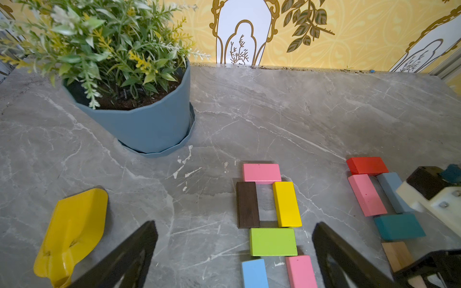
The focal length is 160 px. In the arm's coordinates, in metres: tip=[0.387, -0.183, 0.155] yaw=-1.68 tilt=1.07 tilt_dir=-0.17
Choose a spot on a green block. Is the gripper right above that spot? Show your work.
Green block: pixel (273, 241)
Going straight down, the gripper lands at: (219, 244)
Offset right in the picture: about 0.071 m
Offset up in the picture: about 0.003 m
Picture right, in the arm's axes = (cos(yaw), sin(yaw)) = (cos(-1.68), sin(-1.68)) = (-0.109, -0.994)
Picture up, in the arm's axes = (-sin(yaw), cos(yaw)) = (0.994, -0.109)
Move = offset right * picture right + offset up * picture up = 0.071 * (-0.109, -0.994) + 0.003 * (0.994, -0.109) = (-0.005, -0.071) m
Goal = tip + move = (0.387, -0.183) + (-0.005, -0.071) = (0.382, -0.254) m
Distance to move = sqrt((-0.005)^2 + (-0.071)^2) = 0.071 m
Lined up (within 0.02 m)? 0.071 >= 0.02, so no
